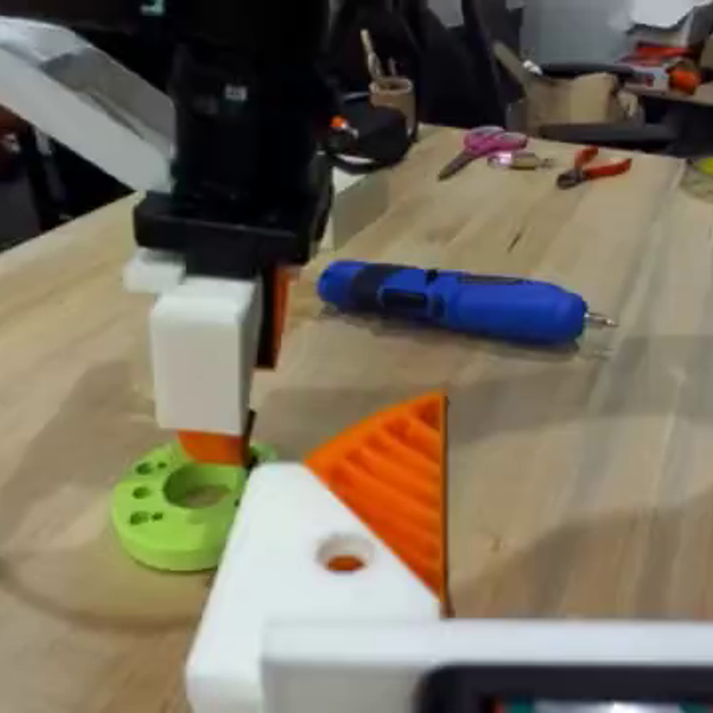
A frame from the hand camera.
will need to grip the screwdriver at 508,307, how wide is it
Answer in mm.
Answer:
44 millimetres.
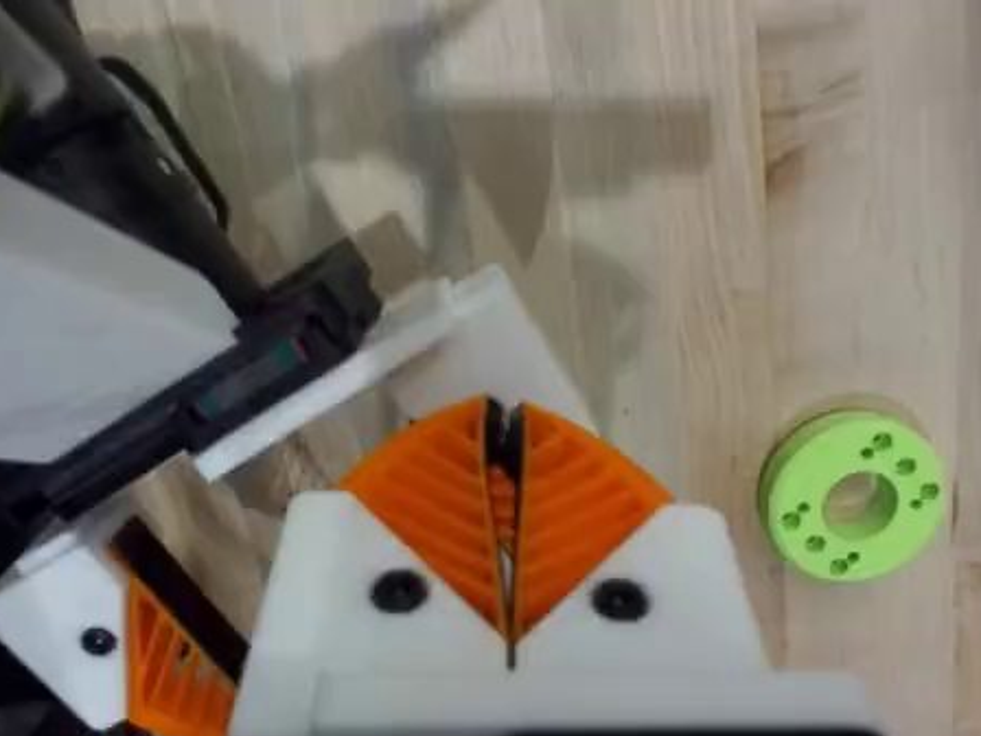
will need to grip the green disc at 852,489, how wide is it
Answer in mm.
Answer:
87 millimetres.
